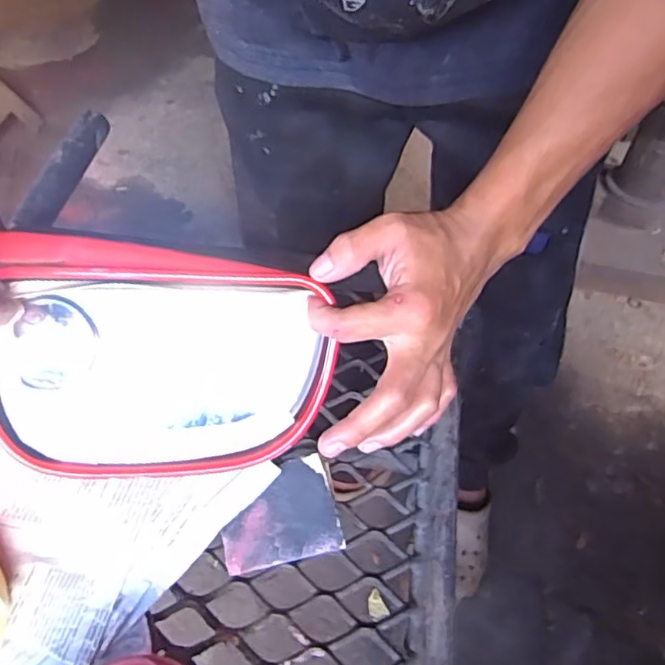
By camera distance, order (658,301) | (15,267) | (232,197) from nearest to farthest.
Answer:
(15,267), (658,301), (232,197)

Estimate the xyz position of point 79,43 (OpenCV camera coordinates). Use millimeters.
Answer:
(-764, -874, 1795)

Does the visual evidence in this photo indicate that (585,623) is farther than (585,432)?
No

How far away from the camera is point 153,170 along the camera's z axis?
1.395m

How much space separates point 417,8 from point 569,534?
0.792m

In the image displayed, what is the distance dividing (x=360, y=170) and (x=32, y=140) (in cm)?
124.8

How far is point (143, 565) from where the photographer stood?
338 millimetres

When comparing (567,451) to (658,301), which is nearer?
(567,451)

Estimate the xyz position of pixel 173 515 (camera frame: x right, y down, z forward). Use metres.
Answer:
(-0.095, 0.109, 0.354)

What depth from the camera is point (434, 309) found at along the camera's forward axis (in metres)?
0.306

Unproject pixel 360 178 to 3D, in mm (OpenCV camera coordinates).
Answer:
(24, -131, 506)

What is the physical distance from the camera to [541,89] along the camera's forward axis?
31.1 centimetres

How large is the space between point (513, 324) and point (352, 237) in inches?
11.70

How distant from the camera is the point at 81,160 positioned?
587mm

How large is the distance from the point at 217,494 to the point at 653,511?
83.6cm

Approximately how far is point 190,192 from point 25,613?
1.141 m

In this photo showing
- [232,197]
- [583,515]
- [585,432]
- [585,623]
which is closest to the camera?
[585,623]

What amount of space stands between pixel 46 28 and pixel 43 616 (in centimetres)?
196.3

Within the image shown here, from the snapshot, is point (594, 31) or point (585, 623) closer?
point (594, 31)

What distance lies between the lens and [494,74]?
39.3cm

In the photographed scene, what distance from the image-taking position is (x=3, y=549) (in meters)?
0.347

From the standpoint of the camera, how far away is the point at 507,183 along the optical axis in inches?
12.44

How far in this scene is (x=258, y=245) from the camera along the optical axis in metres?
0.561
